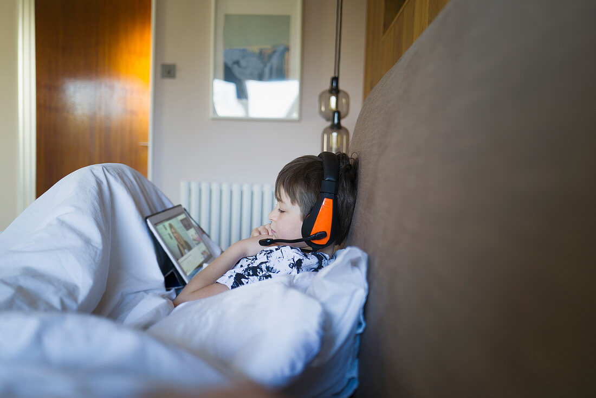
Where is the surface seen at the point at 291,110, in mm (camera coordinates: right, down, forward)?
(-46, -598, 2494)

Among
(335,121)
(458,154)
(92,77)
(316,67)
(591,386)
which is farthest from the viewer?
(92,77)

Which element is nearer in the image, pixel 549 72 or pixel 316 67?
pixel 549 72

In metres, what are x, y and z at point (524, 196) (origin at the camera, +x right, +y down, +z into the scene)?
(0.17, 0.00, 0.28)

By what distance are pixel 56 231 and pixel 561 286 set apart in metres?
0.73

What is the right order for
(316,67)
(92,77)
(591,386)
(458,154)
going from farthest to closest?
(92,77), (316,67), (458,154), (591,386)

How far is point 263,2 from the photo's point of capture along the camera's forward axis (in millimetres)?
2418

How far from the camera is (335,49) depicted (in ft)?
7.87

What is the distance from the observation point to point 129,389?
237 millimetres

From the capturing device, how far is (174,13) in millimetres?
2484

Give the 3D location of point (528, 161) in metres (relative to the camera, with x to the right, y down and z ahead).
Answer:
(0.17, -0.03, 0.28)

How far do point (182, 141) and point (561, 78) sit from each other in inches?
99.5

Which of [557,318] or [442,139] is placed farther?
[442,139]

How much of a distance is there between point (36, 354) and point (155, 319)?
0.39 meters

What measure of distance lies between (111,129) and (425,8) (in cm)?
301

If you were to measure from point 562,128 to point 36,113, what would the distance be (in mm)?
3554

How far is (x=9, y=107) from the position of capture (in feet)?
8.89

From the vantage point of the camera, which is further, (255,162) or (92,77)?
(92,77)

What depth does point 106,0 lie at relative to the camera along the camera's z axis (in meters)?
3.14

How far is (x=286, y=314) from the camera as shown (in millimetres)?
451

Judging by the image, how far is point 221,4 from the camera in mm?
2428

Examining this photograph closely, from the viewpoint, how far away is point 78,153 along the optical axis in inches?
127

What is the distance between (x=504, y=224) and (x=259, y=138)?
2.33m
